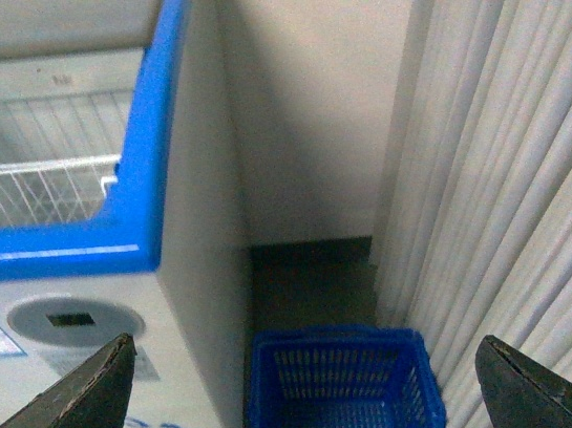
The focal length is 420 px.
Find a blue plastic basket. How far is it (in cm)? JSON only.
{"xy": [347, 409], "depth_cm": 89.7}
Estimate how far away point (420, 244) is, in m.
0.738
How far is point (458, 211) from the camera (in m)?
0.582
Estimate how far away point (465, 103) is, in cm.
53.8
